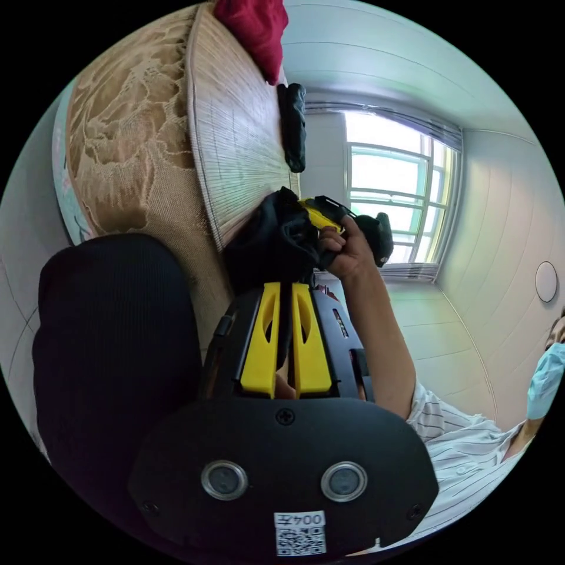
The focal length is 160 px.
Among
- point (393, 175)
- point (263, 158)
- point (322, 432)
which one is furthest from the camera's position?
point (393, 175)

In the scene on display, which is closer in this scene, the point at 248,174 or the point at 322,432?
the point at 322,432

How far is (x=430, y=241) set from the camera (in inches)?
93.52

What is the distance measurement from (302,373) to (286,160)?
0.863 metres

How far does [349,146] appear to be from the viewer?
1705mm

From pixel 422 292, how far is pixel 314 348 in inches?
146.25

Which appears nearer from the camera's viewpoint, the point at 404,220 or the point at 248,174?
the point at 248,174

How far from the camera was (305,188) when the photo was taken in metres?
2.212

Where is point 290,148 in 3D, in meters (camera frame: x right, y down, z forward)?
(0.020, -0.645, 0.615)

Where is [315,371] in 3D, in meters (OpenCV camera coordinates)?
(0.013, 0.037, 0.067)

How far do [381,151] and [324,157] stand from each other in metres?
0.862

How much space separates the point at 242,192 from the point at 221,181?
0.063 m

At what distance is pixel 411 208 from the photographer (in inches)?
83.71

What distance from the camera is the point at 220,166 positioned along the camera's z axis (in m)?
0.156

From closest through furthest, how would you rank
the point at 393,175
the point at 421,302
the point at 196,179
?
the point at 196,179 < the point at 393,175 < the point at 421,302

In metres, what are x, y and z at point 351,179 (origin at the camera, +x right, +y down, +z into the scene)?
(0.964, -1.587, 2.030)

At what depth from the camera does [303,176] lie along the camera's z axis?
2.095 meters

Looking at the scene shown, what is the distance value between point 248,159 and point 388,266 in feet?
10.597

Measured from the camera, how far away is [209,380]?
6.2 centimetres

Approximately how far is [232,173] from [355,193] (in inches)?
104.22

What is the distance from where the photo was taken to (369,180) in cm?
200.5

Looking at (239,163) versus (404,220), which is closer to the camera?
(239,163)

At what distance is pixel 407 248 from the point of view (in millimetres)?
2577
